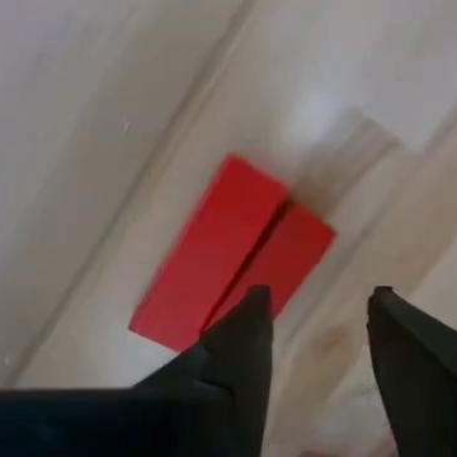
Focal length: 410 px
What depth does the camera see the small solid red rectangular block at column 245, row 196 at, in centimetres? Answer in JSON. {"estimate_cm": 17.5}
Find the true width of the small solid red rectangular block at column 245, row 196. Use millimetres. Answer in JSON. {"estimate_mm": 29}
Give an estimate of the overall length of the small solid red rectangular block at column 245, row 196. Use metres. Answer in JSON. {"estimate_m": 0.089}
